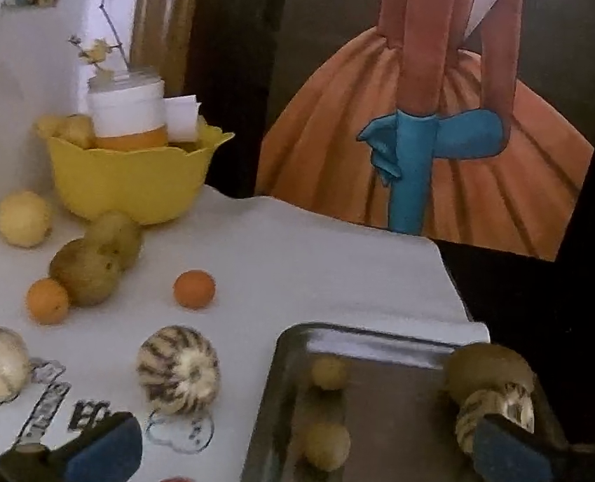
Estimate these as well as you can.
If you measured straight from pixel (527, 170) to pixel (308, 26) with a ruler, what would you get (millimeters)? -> 461 mm
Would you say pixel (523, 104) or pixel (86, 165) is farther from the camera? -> pixel (523, 104)
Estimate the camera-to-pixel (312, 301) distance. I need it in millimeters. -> 465 mm
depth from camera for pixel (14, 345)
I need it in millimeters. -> 280 mm
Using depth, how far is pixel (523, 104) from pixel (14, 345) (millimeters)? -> 850 mm
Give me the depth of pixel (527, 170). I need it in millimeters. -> 877 mm
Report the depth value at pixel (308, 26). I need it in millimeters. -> 803 mm
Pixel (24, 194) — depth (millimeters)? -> 458 mm
